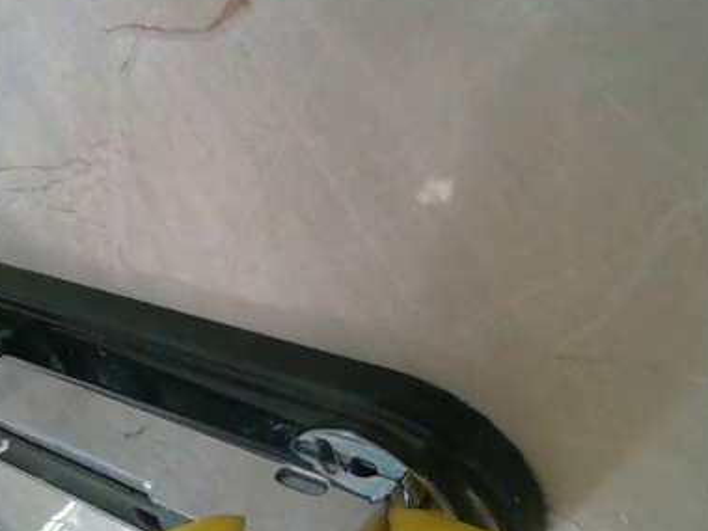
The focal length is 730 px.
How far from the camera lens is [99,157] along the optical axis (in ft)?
0.349

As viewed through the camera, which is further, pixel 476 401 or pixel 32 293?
pixel 32 293

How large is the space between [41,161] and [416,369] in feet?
0.231

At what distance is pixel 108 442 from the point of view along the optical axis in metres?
0.116

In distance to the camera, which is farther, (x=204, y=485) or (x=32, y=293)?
(x=32, y=293)

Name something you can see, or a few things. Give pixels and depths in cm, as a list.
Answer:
- stapler (149,459): 11.1 cm

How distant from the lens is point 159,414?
117 mm

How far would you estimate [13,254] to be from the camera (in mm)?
146

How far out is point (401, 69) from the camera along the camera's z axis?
69mm

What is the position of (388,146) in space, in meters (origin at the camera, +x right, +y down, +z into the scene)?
(0.003, -0.012, 0.075)

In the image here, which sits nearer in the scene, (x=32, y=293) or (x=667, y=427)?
(x=667, y=427)

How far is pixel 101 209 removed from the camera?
11.5 centimetres

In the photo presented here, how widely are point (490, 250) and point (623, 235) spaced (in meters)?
0.014

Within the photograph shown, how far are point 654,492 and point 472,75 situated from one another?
0.166 feet

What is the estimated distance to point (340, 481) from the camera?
0.099 metres

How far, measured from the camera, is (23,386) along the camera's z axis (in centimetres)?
13.1

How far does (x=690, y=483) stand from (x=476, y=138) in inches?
1.71

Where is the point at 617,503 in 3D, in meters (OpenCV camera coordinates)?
(0.031, 0.028, 0.087)
